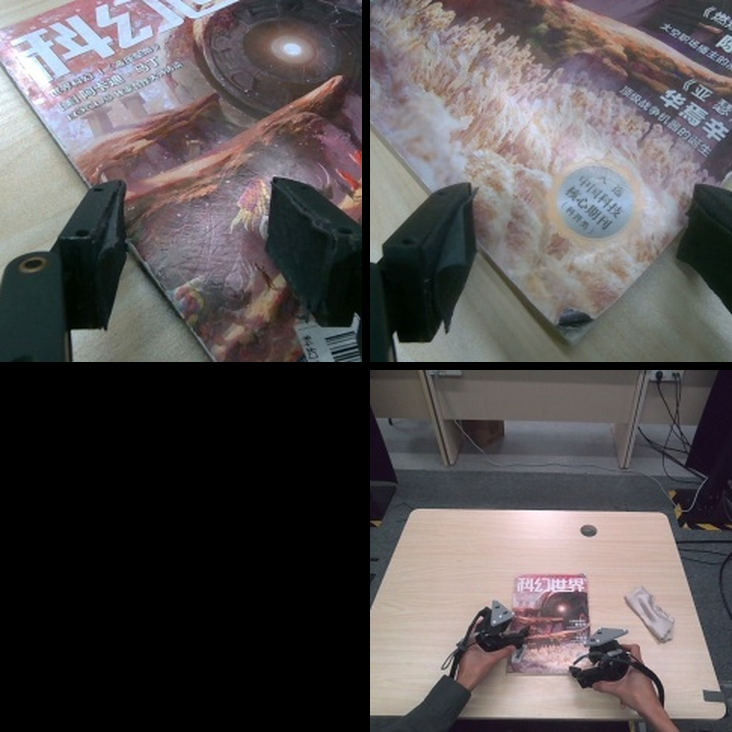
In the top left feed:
Depth of the surface at (181, 26) from the viewer in mm?
Answer:
175mm
Distance of the magazine cover at (273, 114) from the lens in mm?
Answer:
141mm
The surface at (16, 39) or the surface at (45, 130): which one is nearer the camera?
Answer:
the surface at (45, 130)
camera to the surface at (9, 242) distance pls
Answer in mm.
Answer:
111mm
If I'm looking through this camera, how far away is the surface at (12, 118) in mm?
Answer:
142mm
